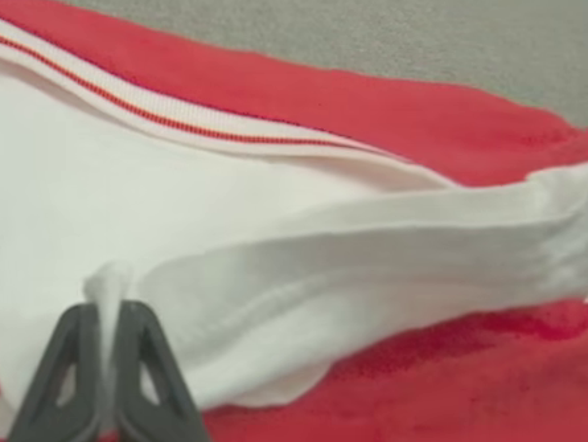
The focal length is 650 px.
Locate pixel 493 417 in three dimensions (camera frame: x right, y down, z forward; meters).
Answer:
(0.048, 0.049, 0.179)

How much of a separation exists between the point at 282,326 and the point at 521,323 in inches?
3.15

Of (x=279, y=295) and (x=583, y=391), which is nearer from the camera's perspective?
(x=279, y=295)

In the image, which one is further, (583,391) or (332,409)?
(583,391)

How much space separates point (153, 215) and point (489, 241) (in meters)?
0.072

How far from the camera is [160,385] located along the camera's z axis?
0.086 metres

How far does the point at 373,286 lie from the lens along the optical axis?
0.503ft

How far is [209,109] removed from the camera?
0.184 metres

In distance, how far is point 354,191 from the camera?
18.2cm

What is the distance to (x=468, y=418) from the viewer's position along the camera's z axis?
0.574 feet

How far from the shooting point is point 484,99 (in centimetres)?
24.8

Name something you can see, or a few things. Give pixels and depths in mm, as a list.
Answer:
- white sleeve fabric (157,230): 148 mm

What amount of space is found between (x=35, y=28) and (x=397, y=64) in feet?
0.539

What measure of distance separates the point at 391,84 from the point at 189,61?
0.230 feet

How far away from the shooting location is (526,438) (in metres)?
0.181

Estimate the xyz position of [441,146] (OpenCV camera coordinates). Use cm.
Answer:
(4.3, -2.2, 22.4)

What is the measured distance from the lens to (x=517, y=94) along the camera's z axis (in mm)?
320

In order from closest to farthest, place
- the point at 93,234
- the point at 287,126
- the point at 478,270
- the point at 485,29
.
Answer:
the point at 93,234, the point at 478,270, the point at 287,126, the point at 485,29
